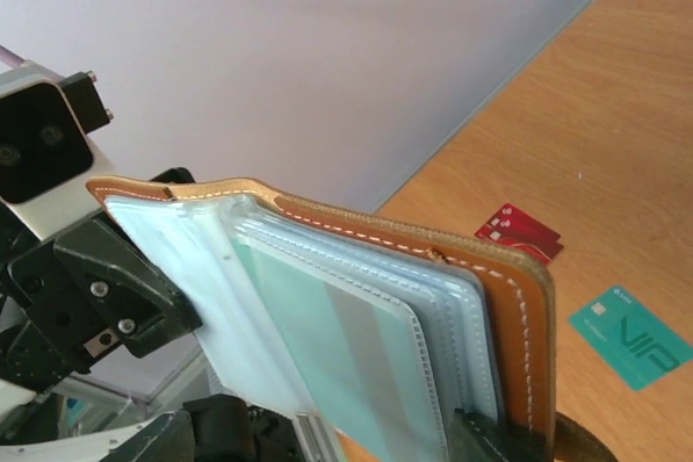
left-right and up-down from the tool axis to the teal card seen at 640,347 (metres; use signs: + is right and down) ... (+0.263, +0.144)
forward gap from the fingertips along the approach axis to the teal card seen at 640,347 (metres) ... 0.241
